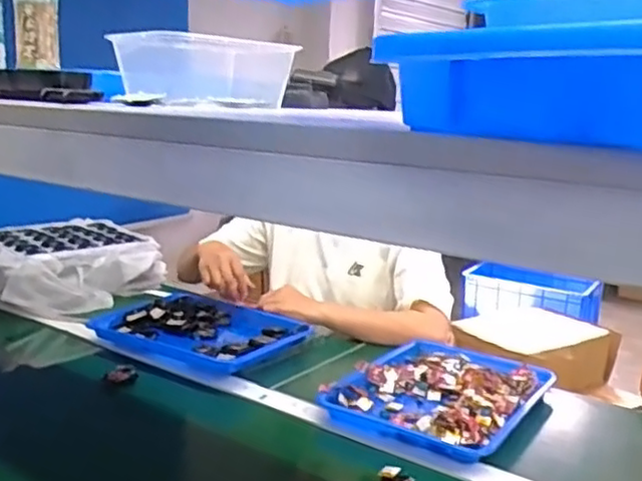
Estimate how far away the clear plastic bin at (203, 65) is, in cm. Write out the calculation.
Endpoints: (108, 40), (302, 48)
Real size: about 18.5 cm
Apparent size = sqrt((302 - 108)^2 + (48 - 40)^2) = 194 px
Focal length: about 680 px
Depth = focal length * real size / apparent size = 680 * 18.5 / 194 = 64.8 cm
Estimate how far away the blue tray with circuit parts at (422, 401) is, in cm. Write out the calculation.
Endpoints: (318, 402), (554, 376)
Real size: about 34.5 cm
Apparent size = sqrt((554 - 318)^2 + (402 - 376)^2) = 237 px
Depth = focal length * real size / apparent size = 680 * 34.5 / 237 = 99.0 cm
